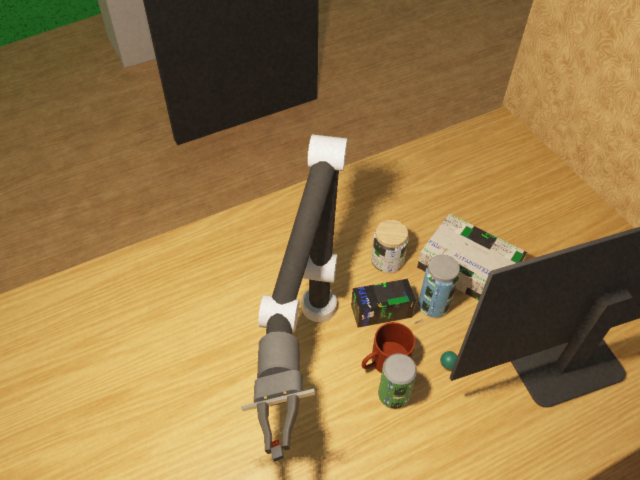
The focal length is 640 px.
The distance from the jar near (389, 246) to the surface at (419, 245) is 16 centimetres.
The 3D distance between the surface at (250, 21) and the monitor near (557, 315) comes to 178 centimetres.
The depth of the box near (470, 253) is 149 centimetres.
